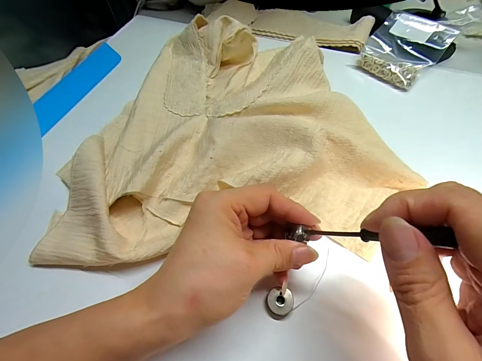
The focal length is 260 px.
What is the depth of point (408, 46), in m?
0.328
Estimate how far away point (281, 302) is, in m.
0.198
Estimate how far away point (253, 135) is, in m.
0.273
